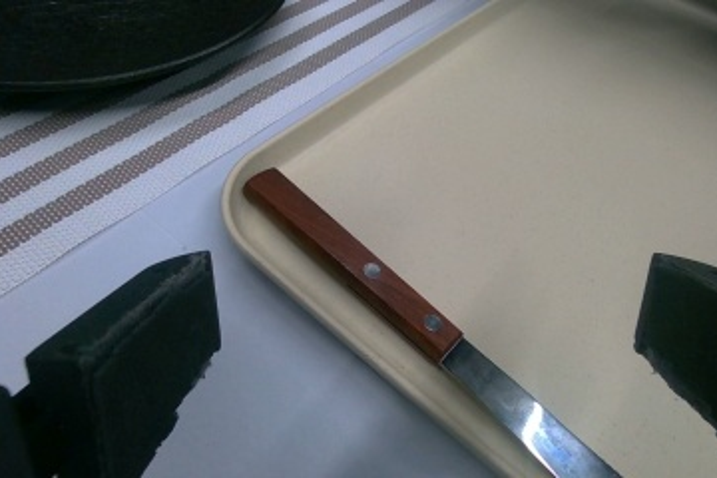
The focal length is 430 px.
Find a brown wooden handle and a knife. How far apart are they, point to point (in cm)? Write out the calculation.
Brown wooden handle: at (271, 192), depth ≈ 16.6 cm
Knife: at (562, 453), depth ≈ 13.0 cm
Difference across the image ≈ 12.8 cm
Depth difference = 16.6 − 13.0 = 3.6 cm
Straight-line distance = √(difference across the image² + depth difference²) = √(12.8² + 3.6²) = 13.3 cm
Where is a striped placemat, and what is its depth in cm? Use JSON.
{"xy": [76, 154], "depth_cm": 18.0}
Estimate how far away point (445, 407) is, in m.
0.133
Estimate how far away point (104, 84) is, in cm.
17.4
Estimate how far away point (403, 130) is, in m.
0.208
